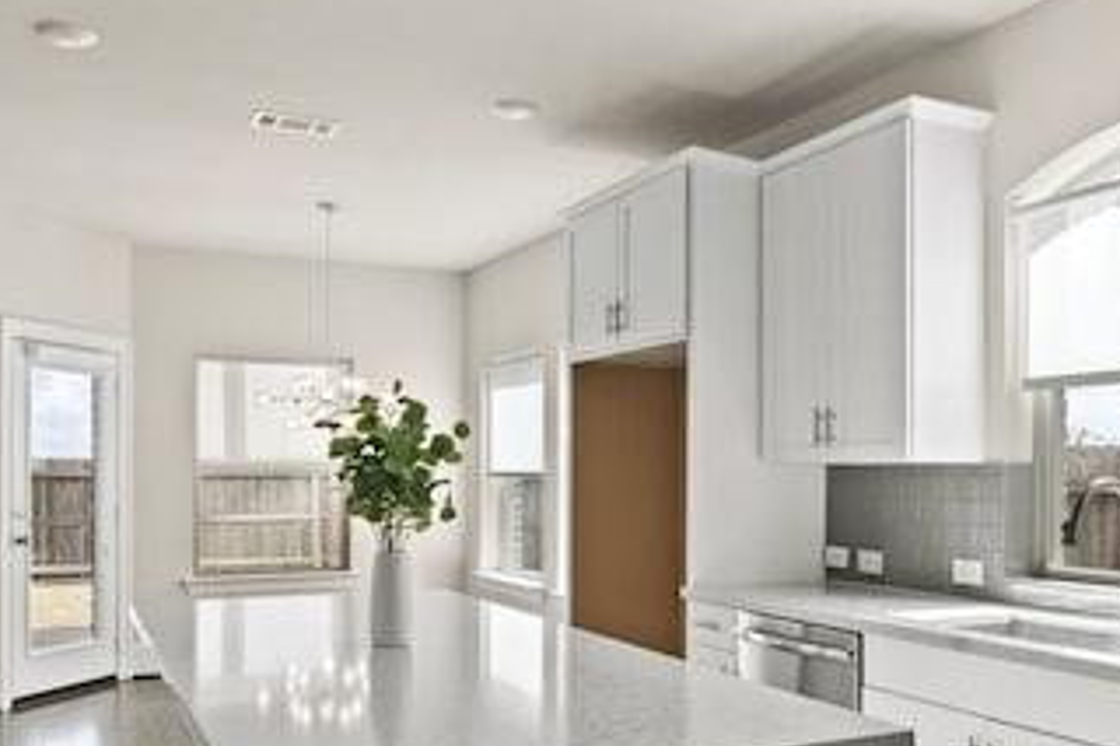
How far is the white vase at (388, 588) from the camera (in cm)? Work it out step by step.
Edges: (391, 541), (390, 648)
True size ~ 23.3 cm
Size in the image = sqrt((391 - 390)**2 + (648 - 541)**2) = 107 px
Focal length ~ 1140 px
Distance = focal length * true size / size in the image = 1140 * 23.3 / 107 = 248.2 cm
